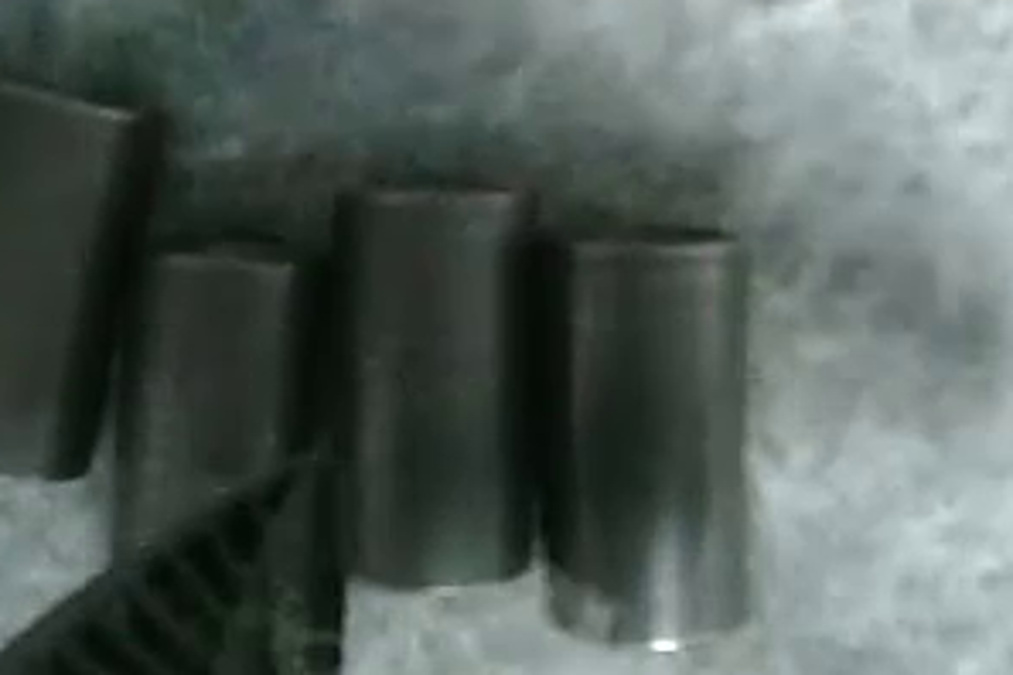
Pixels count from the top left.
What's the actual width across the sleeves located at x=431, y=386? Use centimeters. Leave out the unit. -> 1.7
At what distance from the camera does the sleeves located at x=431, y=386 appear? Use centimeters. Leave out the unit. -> 12.5
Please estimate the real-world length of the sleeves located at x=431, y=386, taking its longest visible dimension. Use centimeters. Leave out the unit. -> 3.2
